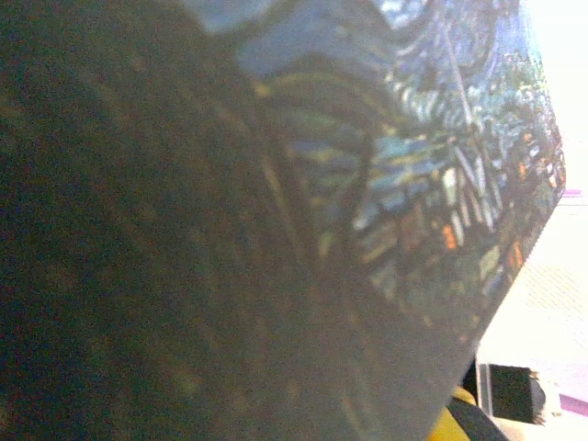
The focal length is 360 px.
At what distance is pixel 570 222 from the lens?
702mm

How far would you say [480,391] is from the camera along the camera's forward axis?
164mm

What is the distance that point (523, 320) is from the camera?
2.192 feet

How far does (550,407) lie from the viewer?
167 mm

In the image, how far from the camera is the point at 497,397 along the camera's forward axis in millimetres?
161

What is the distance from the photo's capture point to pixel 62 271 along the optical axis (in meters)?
0.052

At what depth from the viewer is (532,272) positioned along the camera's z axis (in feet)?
2.281

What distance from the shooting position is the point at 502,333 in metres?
0.674

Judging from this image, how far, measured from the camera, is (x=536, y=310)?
2.189ft
